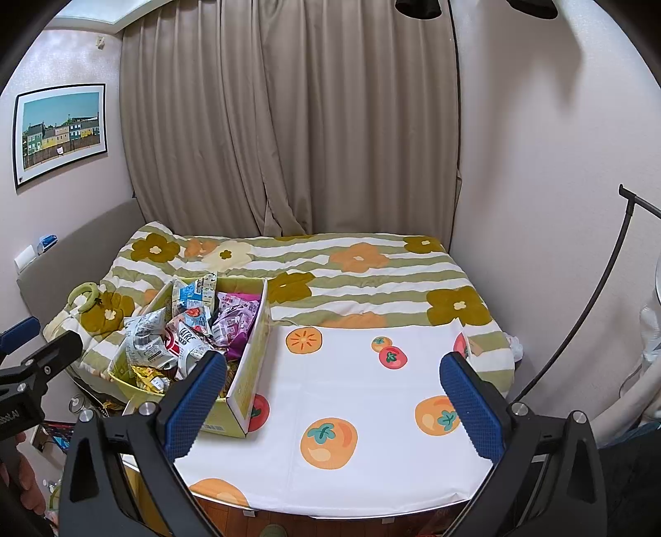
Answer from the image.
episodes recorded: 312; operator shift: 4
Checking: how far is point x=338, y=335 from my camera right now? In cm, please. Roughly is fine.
55 cm, roughly.

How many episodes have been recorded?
312 episodes

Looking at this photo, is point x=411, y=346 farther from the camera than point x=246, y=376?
Yes.

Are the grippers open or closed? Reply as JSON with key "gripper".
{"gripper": "open"}

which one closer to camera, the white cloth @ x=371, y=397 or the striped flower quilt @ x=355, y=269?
The white cloth is the nearer one.

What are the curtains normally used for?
covering a window

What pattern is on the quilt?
stripes and flowers

